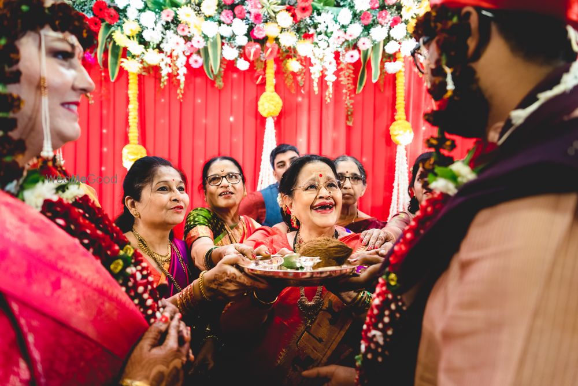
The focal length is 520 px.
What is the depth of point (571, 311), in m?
0.805
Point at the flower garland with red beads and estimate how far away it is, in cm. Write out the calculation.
Location: (100, 241)
Edge pixels: (37, 165), (159, 316)
Size in pixels = √((159 − 37)² + (316 − 165)²) = 194 px
Physical size ≈ 42.9 cm
Distance = focal length × physical size / size in pixels = 520 × 42.9 / 194 = 115.0 cm
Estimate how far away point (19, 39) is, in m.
0.991
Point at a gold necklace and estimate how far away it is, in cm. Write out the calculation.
Location: (160, 263)
Edge pixels: (132, 230), (182, 289)
Size in pixels = √((182 − 132)² + (289 − 230)²) = 77 px
Physical size ≈ 28.4 cm
Distance = focal length × physical size / size in pixels = 520 × 28.4 / 77 = 191.8 cm
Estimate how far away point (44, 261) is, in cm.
96.2
